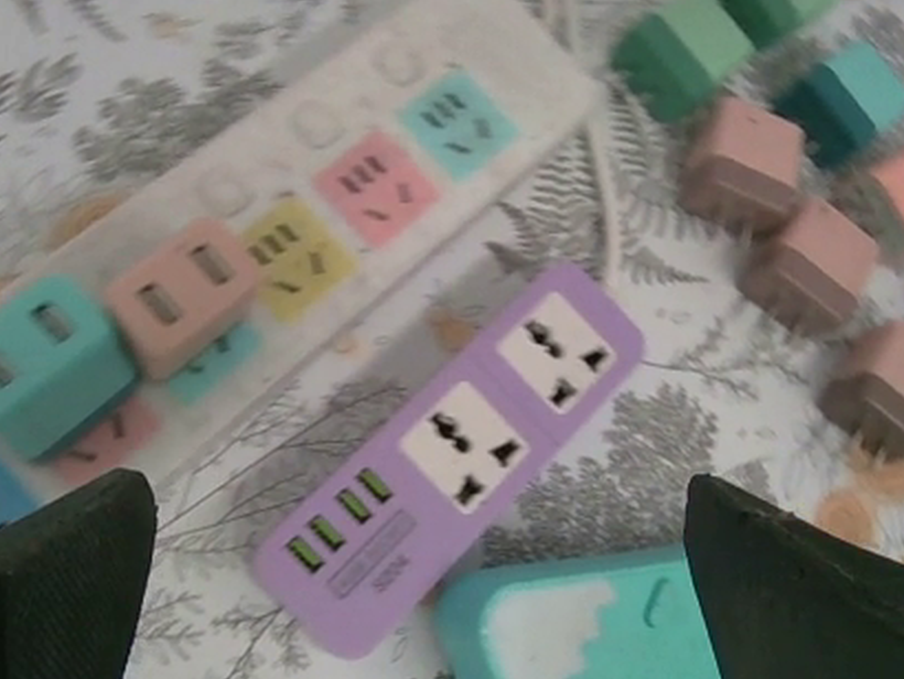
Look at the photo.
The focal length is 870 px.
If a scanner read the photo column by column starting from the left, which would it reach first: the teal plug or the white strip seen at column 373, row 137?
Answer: the teal plug
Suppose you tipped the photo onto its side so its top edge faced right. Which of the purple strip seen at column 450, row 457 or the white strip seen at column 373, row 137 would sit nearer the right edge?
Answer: the white strip
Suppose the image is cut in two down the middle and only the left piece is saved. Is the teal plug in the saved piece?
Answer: yes
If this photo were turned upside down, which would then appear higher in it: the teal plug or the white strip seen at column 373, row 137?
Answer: the teal plug
